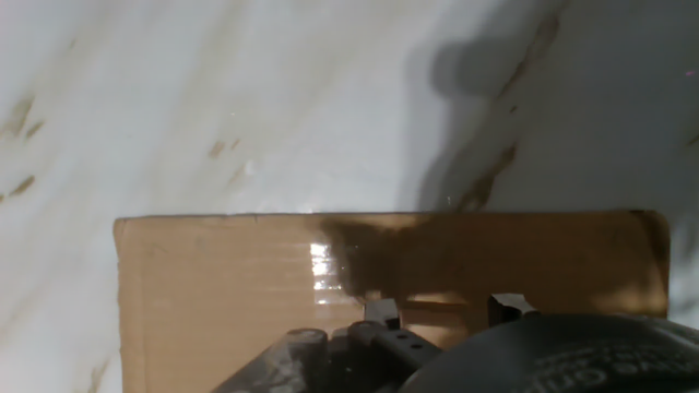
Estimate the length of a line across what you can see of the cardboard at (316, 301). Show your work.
Physical span ≈ 29.1 cm
Opposite edges: (121, 306), (667, 294)
Span in pixels = sqrt((667 - 121)^2 + (306 - 294)^2) = 546 px
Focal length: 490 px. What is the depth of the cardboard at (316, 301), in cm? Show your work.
Distance from the camera = focal length * physical span / span in pixels = 490 * 29.1 / 546 = 26.1 cm
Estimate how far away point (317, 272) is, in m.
0.27
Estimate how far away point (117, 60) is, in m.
0.26
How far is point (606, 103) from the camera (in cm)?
26.0
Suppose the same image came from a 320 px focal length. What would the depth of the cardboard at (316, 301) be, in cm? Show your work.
Distance from the camera = focal length * physical span / span in pixels = 320 * 29.1 / 546 = 17.1 cm
